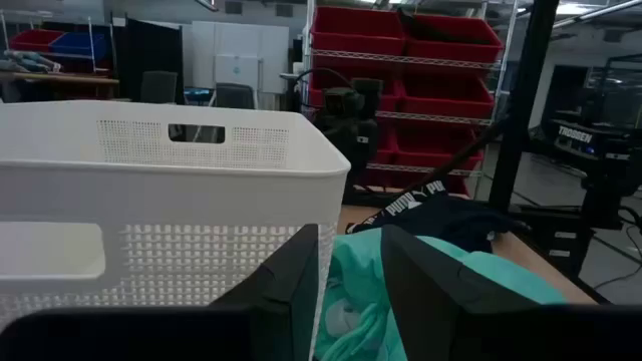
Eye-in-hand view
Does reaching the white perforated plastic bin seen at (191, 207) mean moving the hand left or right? left
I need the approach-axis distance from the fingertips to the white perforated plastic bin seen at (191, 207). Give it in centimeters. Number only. 3.5
